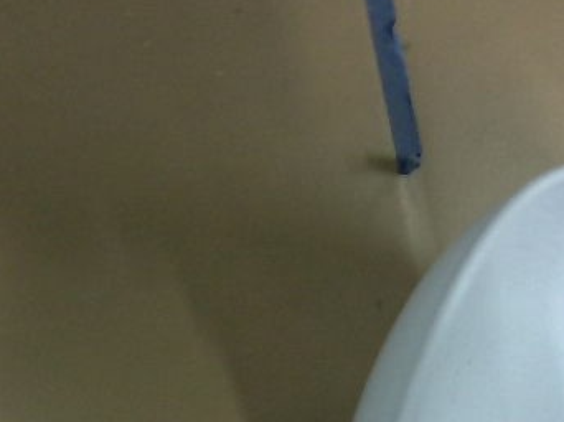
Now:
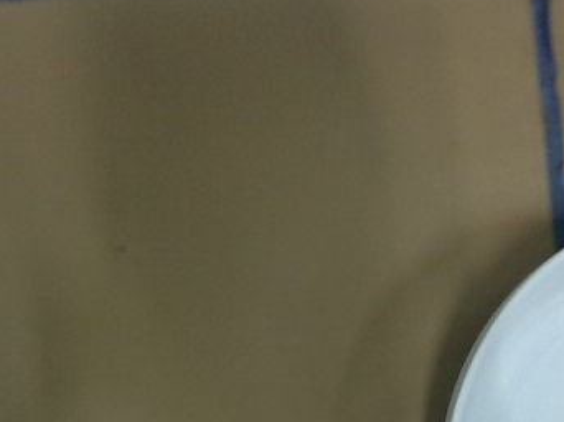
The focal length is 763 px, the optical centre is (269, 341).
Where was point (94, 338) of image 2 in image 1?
out of view
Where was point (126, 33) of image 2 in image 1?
out of view
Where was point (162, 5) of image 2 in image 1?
out of view
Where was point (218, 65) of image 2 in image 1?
out of view
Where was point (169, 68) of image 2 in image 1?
out of view
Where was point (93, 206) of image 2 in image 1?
out of view
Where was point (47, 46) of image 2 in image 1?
out of view
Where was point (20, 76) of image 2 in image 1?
out of view
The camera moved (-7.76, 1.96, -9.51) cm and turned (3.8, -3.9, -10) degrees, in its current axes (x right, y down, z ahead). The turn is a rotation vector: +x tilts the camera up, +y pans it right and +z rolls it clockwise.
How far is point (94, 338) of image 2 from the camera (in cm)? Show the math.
Same point in image 1: out of view, so can't triangulate
Depth ≈ 26.7 cm
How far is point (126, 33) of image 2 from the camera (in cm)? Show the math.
Same point in image 1: out of view, so can't triangulate
Depth ≈ 25.7 cm
